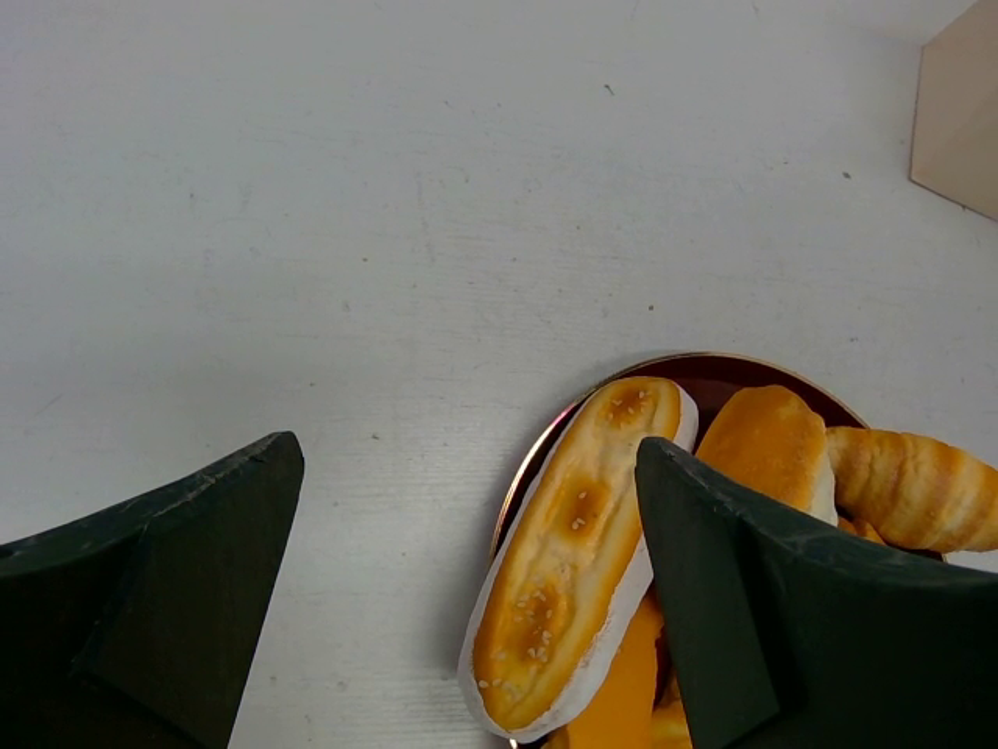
> Looking at this frame, how far are the fingertips from the bun at 569,576?
Options: 6.2 inches | 13.3 inches | 2.9 inches
6.2 inches
> How far is the croissant at 927,495 in front of your fingers, counting only the direction they point?
Options: 3.5 inches | 6.6 inches
3.5 inches
> hmm, the croissant at 927,495... left of my hand or right?
Options: left | right
right
